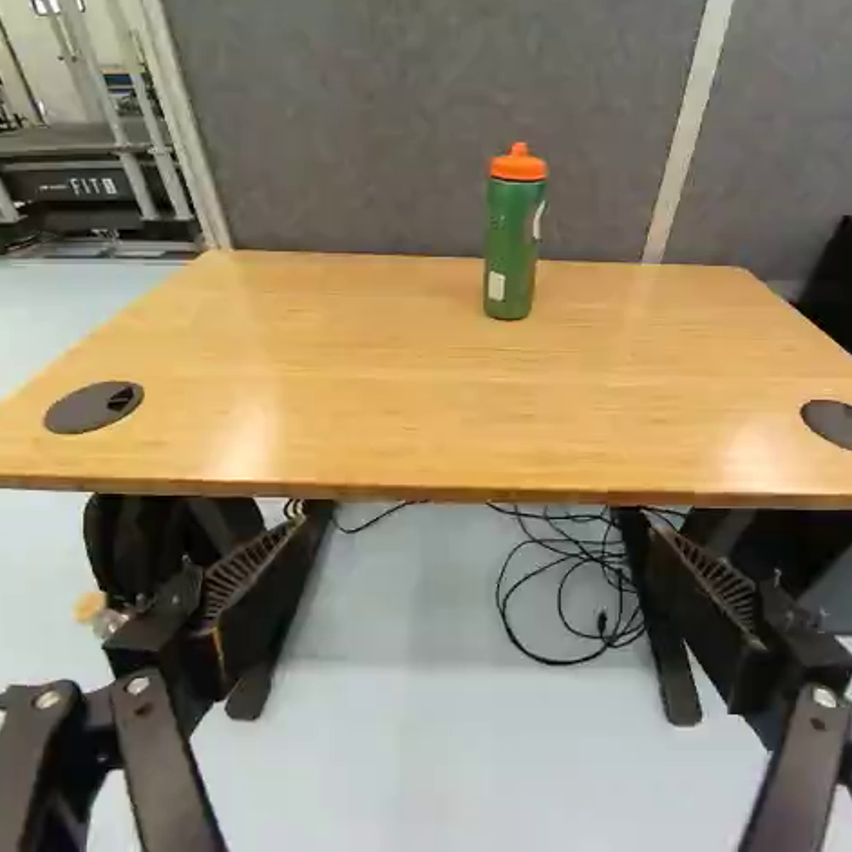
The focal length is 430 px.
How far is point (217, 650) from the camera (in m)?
0.116
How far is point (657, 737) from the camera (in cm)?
77.8
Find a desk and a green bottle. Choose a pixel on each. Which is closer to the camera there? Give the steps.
Desk: pixel (427, 391), depth ~ 49.8 cm
Green bottle: pixel (512, 248), depth ~ 56.5 cm
Depths: 49.8 < 56.5
Answer: desk
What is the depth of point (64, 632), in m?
0.898
